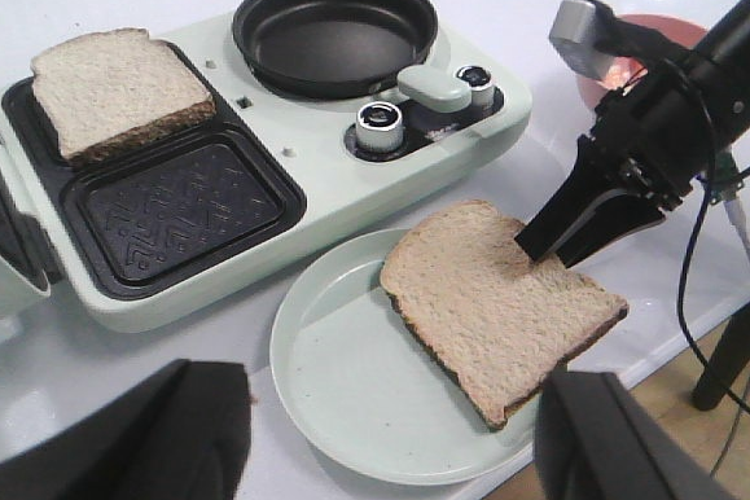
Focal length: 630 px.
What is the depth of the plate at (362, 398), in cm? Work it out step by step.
Physical size: about 17.0 cm
Edges: (307, 268), (465, 481)
Size in pixels = sqrt((465 - 307)^2 + (481 - 268)^2) = 265 px
Distance from the camera = focal length * physical size / size in pixels = 630 * 17.0 / 265 = 40.4 cm
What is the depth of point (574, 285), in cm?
38.8
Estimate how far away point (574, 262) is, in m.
0.40
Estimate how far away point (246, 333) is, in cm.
42.0
